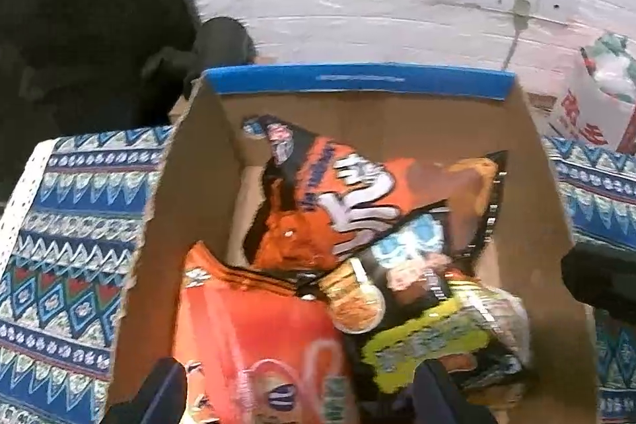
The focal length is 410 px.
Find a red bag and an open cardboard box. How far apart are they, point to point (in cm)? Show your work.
Red bag: at (287, 407), depth ≈ 17.5 cm
Open cardboard box: at (359, 87), depth ≈ 26.1 cm
Difference in the image plane ≈ 19.2 cm
Depth difference = 26.1 − 17.5 = 8.6 cm
Distance = √(difference in the image plane² + depth difference²) = √(19.2² + 8.6²) = 21.0 cm
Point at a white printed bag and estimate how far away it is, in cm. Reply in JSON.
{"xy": [598, 110], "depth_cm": 59.2}
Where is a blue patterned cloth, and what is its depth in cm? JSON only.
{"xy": [56, 288], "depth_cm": 32.7}
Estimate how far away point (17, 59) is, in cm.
39.1
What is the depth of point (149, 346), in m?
0.202
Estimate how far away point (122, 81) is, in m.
0.620
